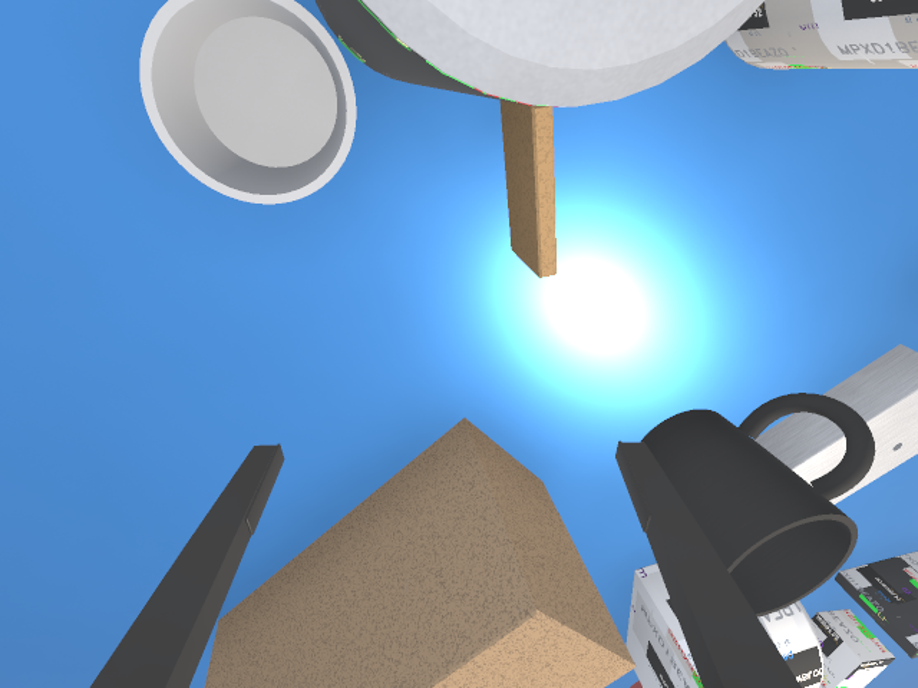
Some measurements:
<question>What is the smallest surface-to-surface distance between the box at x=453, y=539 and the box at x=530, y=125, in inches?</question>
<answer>3.4</answer>
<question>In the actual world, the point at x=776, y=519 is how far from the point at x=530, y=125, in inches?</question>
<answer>7.4</answer>
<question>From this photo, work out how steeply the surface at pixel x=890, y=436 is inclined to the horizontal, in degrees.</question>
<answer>1</answer>
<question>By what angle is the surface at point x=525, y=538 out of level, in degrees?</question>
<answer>90</answer>
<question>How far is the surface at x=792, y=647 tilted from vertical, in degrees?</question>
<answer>46</answer>
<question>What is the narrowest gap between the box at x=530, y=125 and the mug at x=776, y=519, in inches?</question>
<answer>5.4</answer>
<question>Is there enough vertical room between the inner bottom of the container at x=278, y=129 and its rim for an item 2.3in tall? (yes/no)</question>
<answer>No.</answer>
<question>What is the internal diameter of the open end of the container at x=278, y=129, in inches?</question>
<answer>1.8</answer>
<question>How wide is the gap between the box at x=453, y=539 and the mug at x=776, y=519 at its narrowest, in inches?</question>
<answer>2.0</answer>
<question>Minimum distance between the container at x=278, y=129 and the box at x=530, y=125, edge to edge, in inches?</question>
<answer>2.0</answer>
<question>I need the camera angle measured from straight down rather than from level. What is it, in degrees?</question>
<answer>32</answer>
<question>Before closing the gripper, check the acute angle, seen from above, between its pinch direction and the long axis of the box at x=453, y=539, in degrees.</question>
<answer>40</answer>
